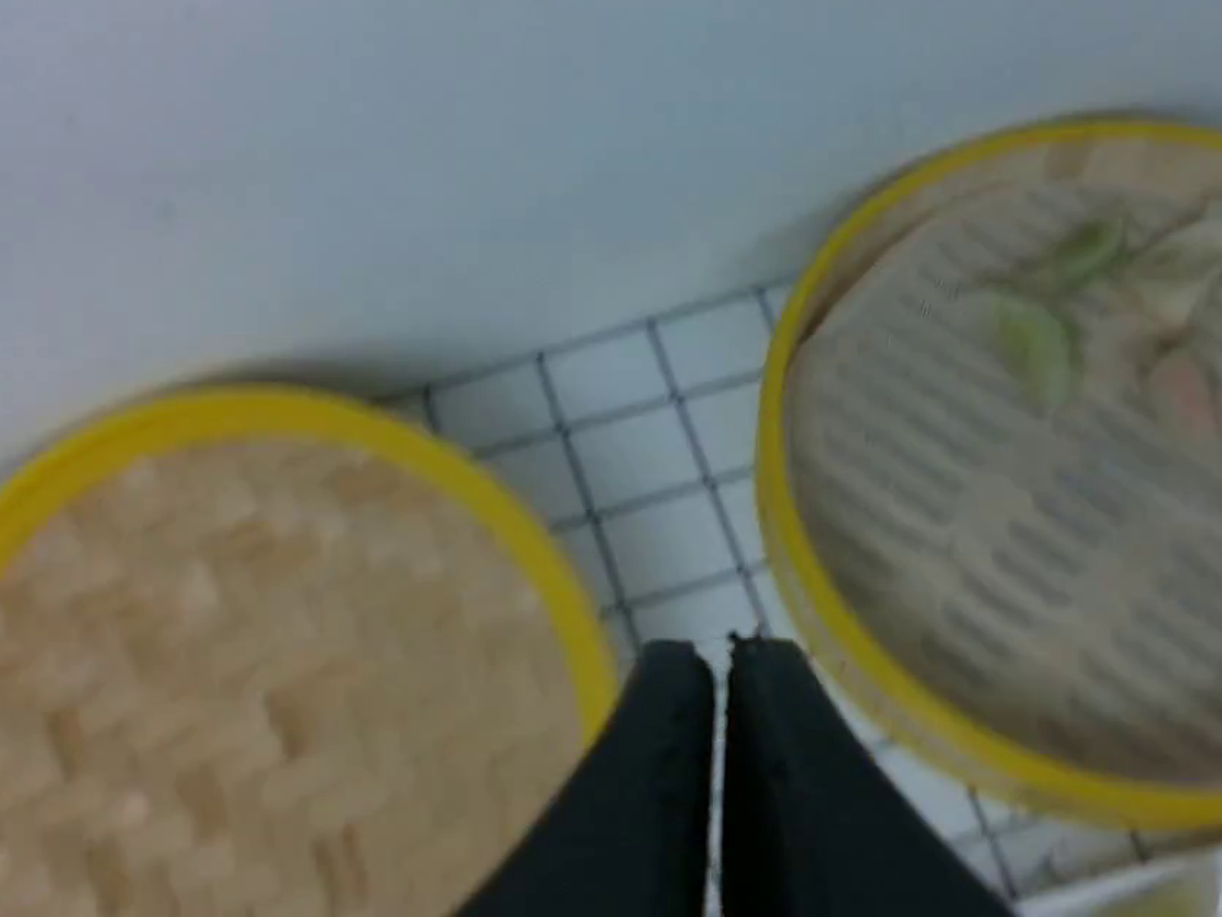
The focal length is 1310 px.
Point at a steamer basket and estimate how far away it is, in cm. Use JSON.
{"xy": [1176, 165], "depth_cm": 47.3}
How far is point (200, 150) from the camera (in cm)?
32.9
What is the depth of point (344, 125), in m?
0.340
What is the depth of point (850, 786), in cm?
8.9
